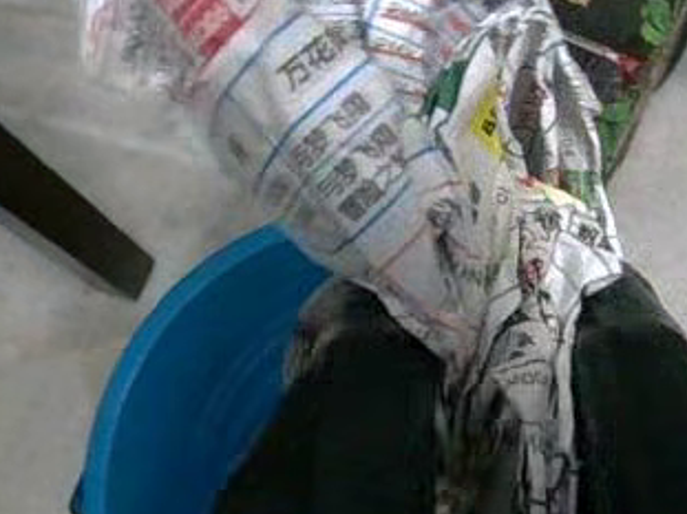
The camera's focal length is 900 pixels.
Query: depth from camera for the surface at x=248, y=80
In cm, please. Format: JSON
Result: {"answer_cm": 7.2}
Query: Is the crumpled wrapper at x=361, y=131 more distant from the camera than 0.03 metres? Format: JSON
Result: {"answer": true}
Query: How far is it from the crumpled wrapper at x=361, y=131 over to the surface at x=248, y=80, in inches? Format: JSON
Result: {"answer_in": 0.4}
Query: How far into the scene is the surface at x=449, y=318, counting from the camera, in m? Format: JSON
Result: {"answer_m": 0.070}
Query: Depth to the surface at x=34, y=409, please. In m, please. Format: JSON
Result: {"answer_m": 0.711}
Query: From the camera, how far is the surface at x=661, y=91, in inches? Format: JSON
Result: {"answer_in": 27.5}
